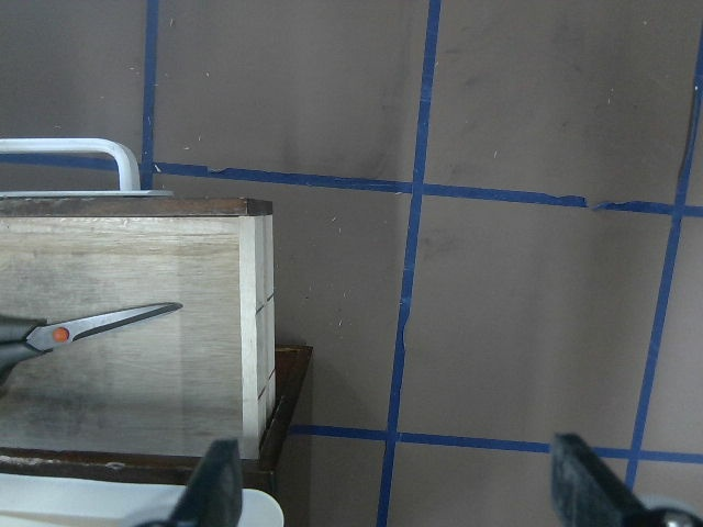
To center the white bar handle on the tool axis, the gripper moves 218 mm to the left and 121 mm up.
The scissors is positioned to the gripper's left.
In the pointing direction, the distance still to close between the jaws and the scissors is 174 mm.
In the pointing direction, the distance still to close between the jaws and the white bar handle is 301 mm.
